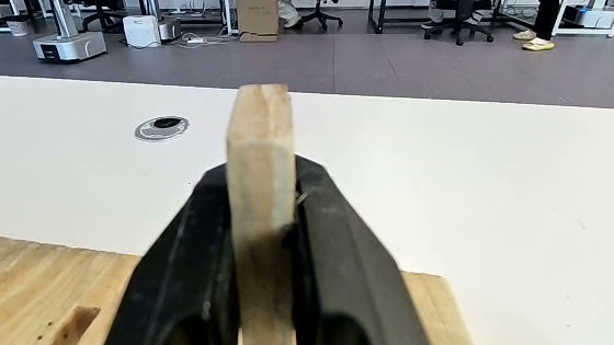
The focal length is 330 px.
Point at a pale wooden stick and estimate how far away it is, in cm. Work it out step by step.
Location: (260, 135)
Endpoints: (231, 225), (288, 225)
Size in pixels = 288 - 231 = 57 px
True size ~ 1.1 cm
Depth = focal length * true size / size in pixels = 330 * 1.1 / 57 = 6.4 cm
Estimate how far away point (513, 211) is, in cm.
25.0
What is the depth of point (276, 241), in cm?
6.7
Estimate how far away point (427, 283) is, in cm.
16.2
